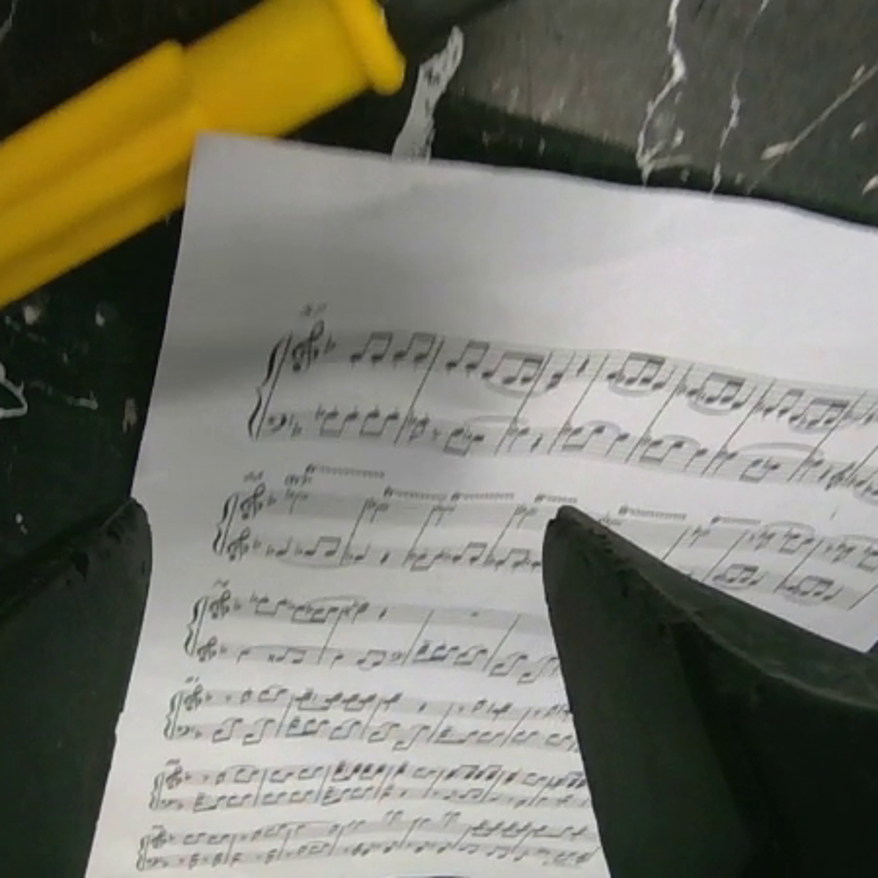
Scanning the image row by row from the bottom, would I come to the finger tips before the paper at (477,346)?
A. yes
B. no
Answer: A. yes
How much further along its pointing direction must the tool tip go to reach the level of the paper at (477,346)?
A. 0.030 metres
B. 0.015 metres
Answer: A. 0.030 metres
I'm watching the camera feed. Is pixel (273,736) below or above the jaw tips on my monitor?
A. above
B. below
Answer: B. below
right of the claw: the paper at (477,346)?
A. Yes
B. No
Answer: A. Yes
